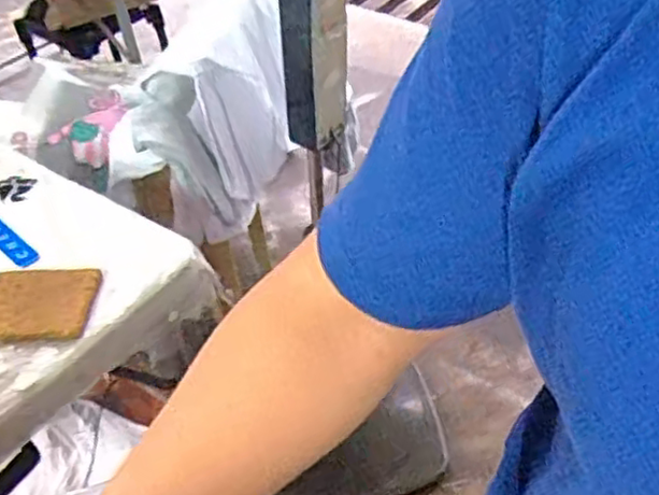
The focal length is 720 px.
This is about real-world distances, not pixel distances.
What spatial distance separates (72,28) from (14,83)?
2.404 ft

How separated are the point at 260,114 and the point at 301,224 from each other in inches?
33.76

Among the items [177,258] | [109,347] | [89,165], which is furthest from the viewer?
[89,165]

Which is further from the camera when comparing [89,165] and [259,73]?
[89,165]

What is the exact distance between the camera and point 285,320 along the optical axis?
0.375 metres

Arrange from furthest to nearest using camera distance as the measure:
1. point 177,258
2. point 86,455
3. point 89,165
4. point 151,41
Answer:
point 151,41, point 89,165, point 86,455, point 177,258

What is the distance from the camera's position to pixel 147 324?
2.562 ft

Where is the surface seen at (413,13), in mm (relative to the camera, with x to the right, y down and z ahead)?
(323, -891, 2800)

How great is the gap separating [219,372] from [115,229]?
1.722 ft

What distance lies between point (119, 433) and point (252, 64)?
0.766 metres

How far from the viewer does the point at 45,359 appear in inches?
28.03

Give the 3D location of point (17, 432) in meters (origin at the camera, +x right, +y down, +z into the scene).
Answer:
(-0.294, 0.175, 0.682)

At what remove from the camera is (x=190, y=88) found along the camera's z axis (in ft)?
3.516

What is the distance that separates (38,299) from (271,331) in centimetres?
48.0

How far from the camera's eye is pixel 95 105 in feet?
4.633

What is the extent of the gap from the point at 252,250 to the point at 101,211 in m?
0.941

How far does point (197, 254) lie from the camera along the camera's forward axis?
0.836 m

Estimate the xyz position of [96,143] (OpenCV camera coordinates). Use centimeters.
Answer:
(-43.6, -19.2, 138.5)

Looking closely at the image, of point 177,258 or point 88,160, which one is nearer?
point 177,258

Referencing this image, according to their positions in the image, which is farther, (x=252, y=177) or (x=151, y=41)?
(x=151, y=41)

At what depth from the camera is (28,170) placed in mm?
955

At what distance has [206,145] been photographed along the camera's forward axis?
45.50 inches

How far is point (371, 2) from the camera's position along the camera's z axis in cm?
283.0
